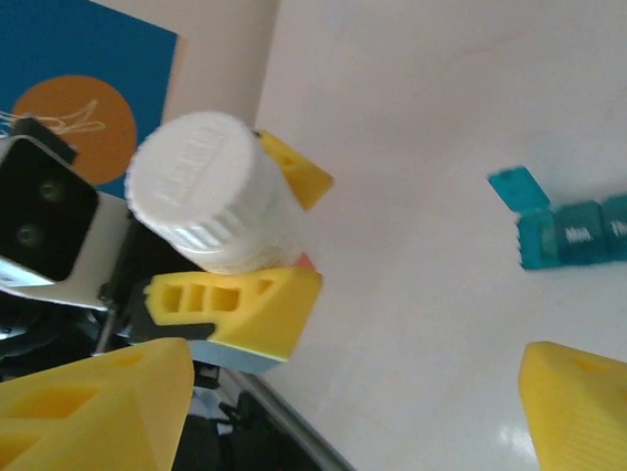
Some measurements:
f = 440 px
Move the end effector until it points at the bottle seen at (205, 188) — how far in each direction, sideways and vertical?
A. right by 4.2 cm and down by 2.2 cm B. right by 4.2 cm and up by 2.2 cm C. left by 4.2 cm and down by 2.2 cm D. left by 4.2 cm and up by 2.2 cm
D.
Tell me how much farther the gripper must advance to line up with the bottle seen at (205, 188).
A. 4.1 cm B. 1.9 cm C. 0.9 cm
A.
